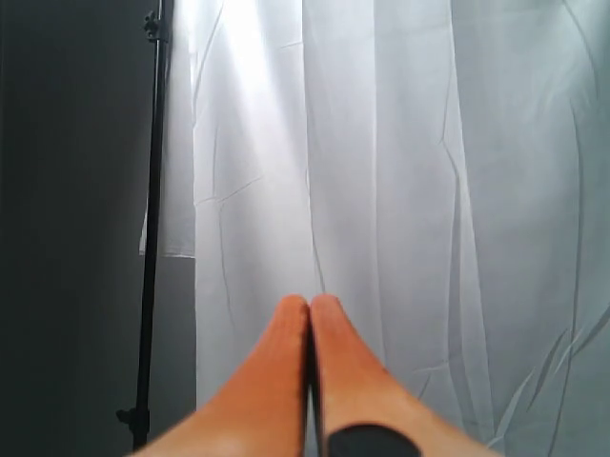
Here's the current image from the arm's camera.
Input: Between the spot at <586, 34> and the spot at <44, 438>, which is nearer the lens? Reply in plain English.
Output: That would be the spot at <586, 34>.
Input: Check whether the distance from the camera to the spot at <578, 55> exceeds 500mm.
Output: yes
Input: Distance of the black stand pole near <152, 238> from camera < 420mm?
Output: no
Input: Distance of the spot at <565, 329> from the lens? No need to be exact. Reply in plain English.
Output: It's 685mm away.
Input: Tell me how far it is between the spot at <586, 34> and the black stand pole near <152, 238>. No need to be exact. Reply in plain English.
Output: It's about 731mm.
Input: depth from camera for the spot at <527, 156>
No need to be exact. Reply in plain English.
Output: Somewhere near 699mm.
